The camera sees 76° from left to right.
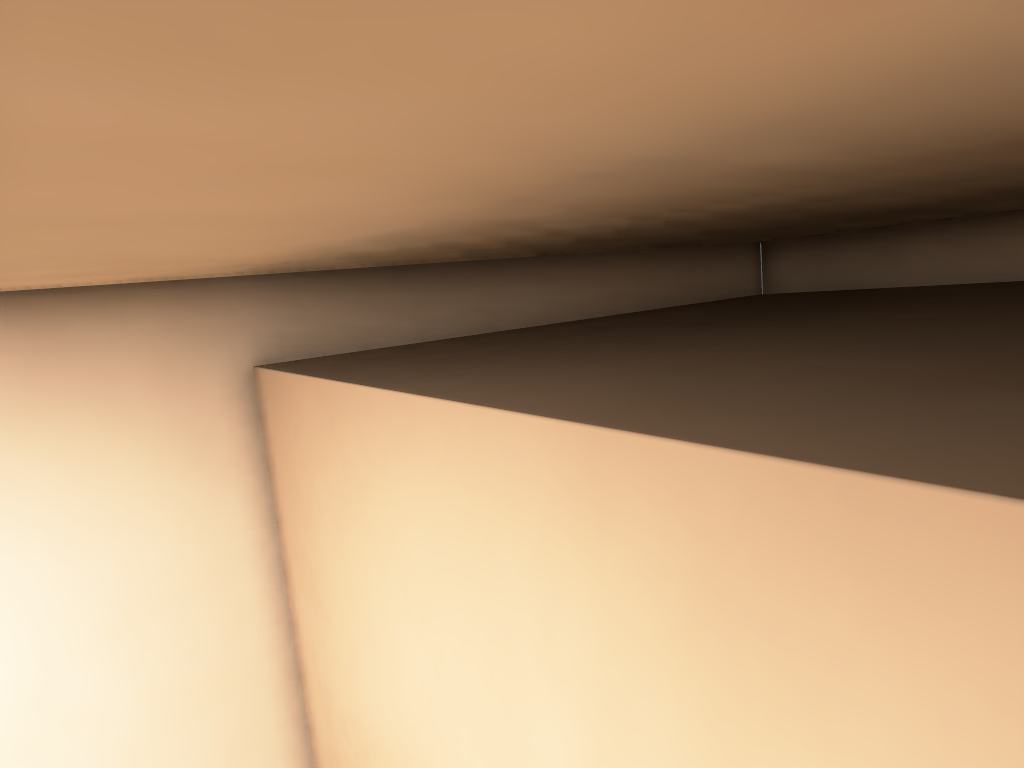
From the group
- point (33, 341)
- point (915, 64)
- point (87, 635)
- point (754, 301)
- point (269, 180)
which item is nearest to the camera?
point (915, 64)

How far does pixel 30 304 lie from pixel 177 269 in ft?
0.63

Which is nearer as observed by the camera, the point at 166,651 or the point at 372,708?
the point at 372,708

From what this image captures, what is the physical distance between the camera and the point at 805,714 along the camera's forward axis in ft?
0.69

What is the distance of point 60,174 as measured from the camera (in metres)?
0.17

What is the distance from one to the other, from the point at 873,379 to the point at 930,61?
205 mm

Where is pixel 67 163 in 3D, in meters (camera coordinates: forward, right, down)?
(0.157, -0.107, -0.053)

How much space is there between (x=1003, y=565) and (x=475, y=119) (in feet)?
0.54

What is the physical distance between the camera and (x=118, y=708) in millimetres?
674

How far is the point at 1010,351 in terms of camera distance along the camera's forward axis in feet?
1.17

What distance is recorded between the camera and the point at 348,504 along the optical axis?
53.9 centimetres

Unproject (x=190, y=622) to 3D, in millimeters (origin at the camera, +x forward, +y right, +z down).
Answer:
(709, -349, 259)

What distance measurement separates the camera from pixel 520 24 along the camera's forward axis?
10.0cm

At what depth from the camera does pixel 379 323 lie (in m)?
0.81

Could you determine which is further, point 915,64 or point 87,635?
point 87,635

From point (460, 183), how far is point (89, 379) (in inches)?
22.30

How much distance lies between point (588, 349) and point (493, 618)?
26.9 cm

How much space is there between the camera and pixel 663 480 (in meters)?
0.24

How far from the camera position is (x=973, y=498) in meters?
0.16

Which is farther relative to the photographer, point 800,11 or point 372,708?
point 372,708

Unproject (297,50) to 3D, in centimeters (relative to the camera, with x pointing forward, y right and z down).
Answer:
(10.1, -3.3, -5.2)

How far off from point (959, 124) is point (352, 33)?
0.21m

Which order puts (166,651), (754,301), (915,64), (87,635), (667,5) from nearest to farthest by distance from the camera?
(667,5) < (915,64) < (87,635) < (166,651) < (754,301)
